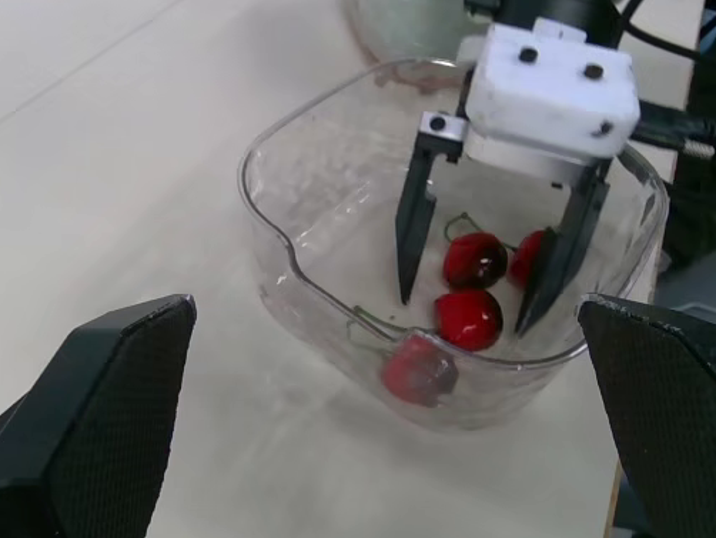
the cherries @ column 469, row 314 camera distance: 249 millimetres
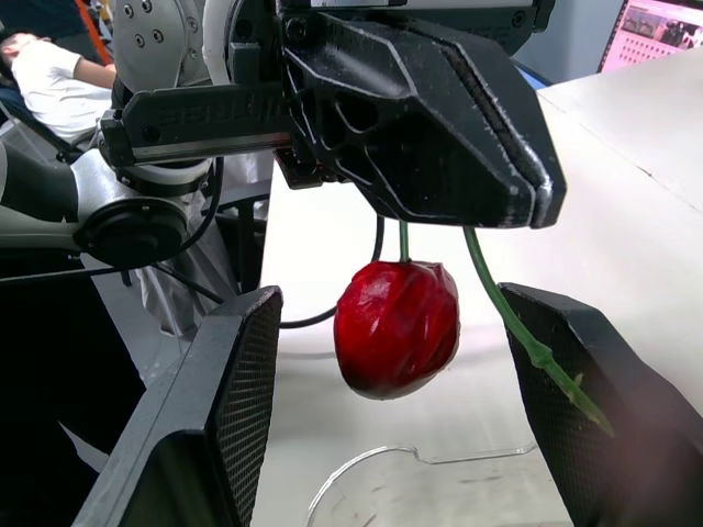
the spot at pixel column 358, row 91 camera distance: 69 millimetres
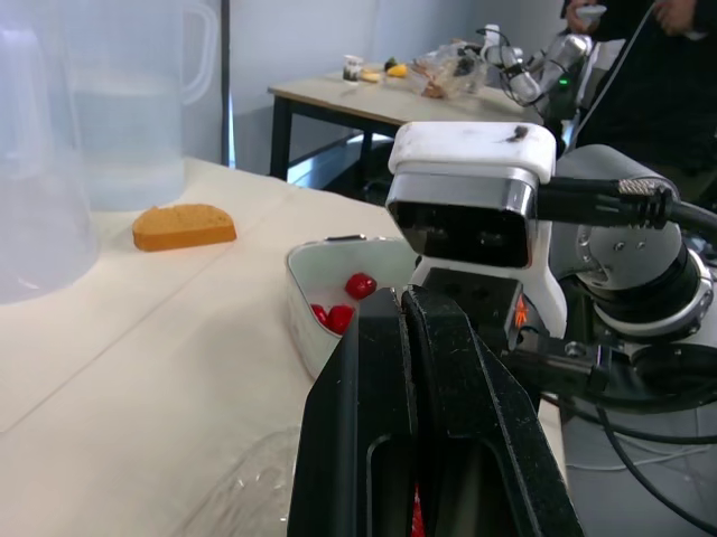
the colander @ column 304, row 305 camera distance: 356 millimetres
